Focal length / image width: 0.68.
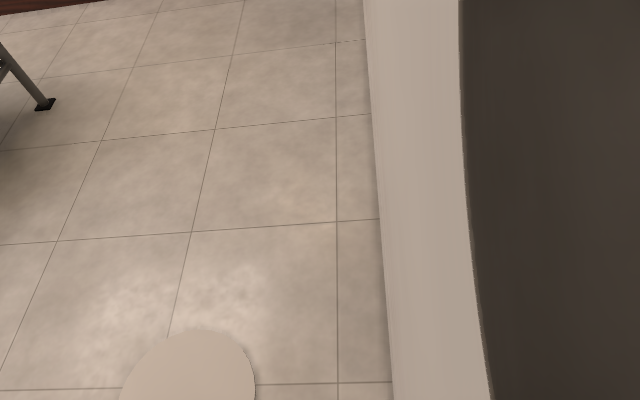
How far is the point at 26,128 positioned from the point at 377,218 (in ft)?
6.33

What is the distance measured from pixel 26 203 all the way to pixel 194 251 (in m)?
0.91

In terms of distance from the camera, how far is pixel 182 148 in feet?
6.69

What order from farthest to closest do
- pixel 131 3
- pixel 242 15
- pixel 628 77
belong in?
pixel 131 3, pixel 242 15, pixel 628 77

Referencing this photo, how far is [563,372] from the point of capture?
370 mm

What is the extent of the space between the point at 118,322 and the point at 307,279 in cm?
68.1

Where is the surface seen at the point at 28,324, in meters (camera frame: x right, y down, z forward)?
(-1.056, 0.451, 1.595)

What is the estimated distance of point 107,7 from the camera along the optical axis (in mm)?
3008

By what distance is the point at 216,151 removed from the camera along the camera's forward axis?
6.537ft

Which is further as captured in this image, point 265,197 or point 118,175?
point 118,175

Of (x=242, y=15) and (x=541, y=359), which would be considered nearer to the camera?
(x=541, y=359)

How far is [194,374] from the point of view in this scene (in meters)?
1.38

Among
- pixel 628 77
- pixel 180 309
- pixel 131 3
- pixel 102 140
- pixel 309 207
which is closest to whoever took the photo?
pixel 628 77

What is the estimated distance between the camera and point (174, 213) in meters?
1.81

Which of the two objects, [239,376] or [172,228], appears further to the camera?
[172,228]

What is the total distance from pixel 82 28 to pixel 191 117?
1.37m

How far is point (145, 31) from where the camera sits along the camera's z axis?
2.73 metres

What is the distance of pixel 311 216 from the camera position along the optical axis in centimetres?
169.6

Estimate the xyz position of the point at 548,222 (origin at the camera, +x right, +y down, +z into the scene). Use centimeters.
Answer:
(19.6, 1.9, 37.8)

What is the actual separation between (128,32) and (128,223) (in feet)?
5.06

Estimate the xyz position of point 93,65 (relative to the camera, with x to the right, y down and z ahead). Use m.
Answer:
(-1.331, -0.790, 2.587)

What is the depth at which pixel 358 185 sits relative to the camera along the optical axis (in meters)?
1.75

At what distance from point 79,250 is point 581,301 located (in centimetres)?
185.2
